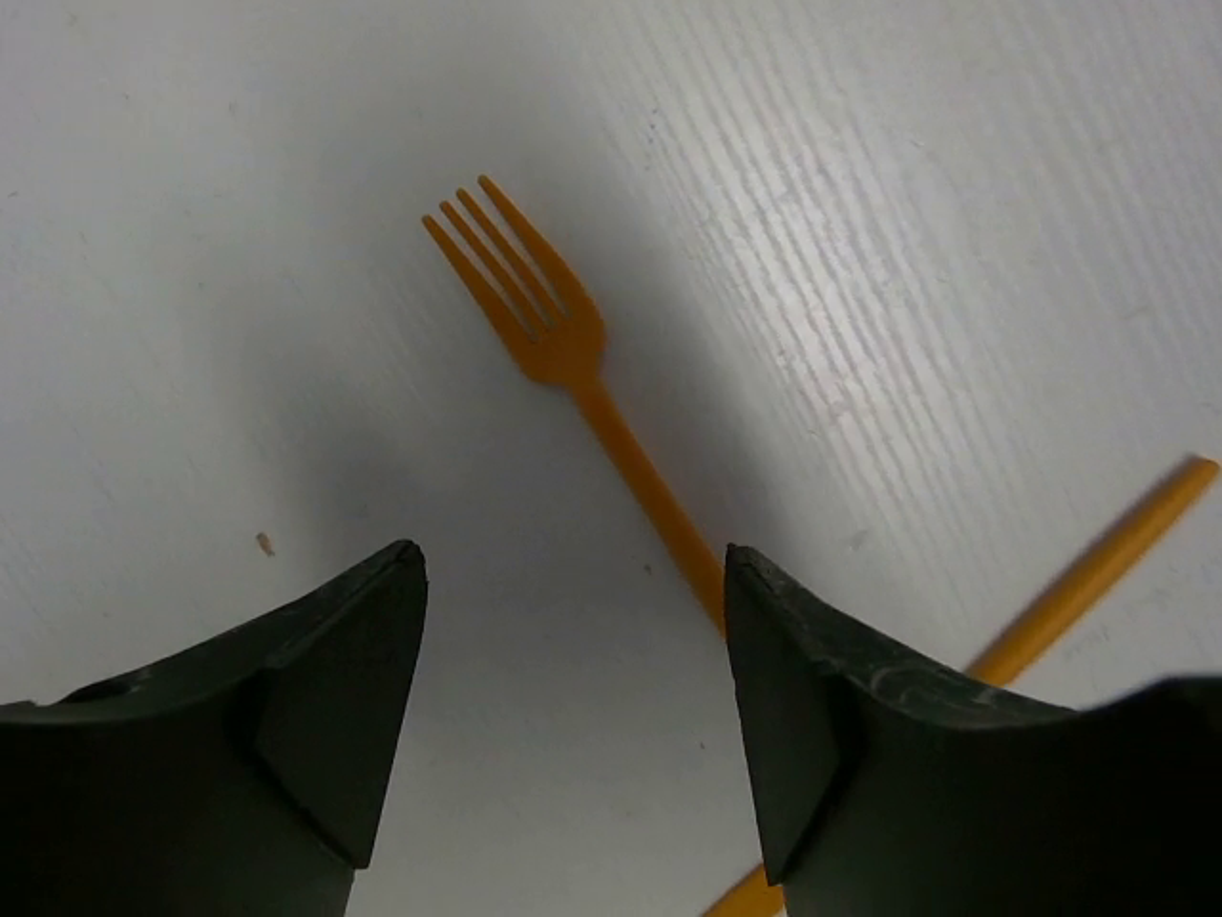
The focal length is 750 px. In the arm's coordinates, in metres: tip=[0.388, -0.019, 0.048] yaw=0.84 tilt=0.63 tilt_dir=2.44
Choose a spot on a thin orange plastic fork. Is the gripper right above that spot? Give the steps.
Thin orange plastic fork: at (554, 335)
Going straight down, the gripper lands at: (580, 495)
Gap right in the image ≈ -0.005 m
Gap up in the image ≈ 0.039 m
Image right, in the arm's axes = (cos(yaw), sin(yaw)) = (cos(0.84), sin(0.84)) = (0.667, 0.745)
Image up, in the arm's axes = (-sin(yaw), cos(yaw)) = (-0.745, 0.667)
Move = gap right × image right + gap up × image up = -0.005 × (0.667, 0.745) + 0.039 × (-0.745, 0.667) = (-0.032, 0.022) m
Target = tip + move = (0.388, -0.019) + (-0.032, 0.022) = (0.356, 0.003) m
Distance to move = √((-0.032)² + 0.022²) = 0.039 m
Lined up (within 0.02 m)? 0.039 ≥ 0.02, so no
